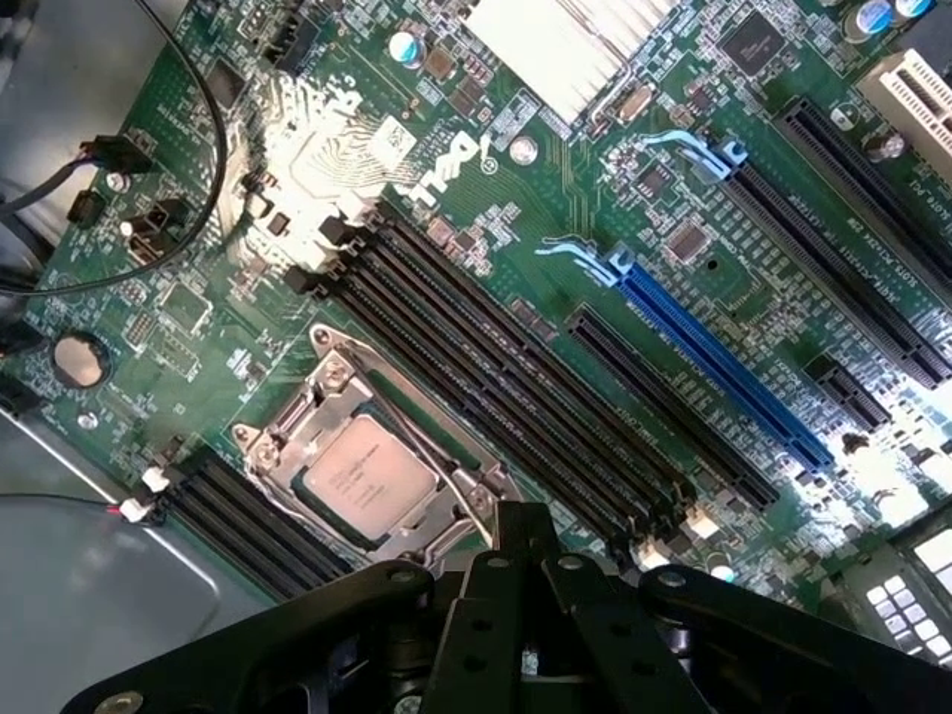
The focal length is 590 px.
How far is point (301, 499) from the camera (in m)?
0.229
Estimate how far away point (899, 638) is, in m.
0.173
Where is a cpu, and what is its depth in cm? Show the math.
Pixel: (365, 479)
Opposite edges: (329, 445), (406, 515)
Apparent span = √((406 − 329)² + (515 − 445)²) = 104 px
Physical span ≈ 3.9 cm
Distance from the camera = focal length × physical span ÷ apparent span = 590 × 3.9 ÷ 104 = 22.1 cm
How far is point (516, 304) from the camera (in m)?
0.190
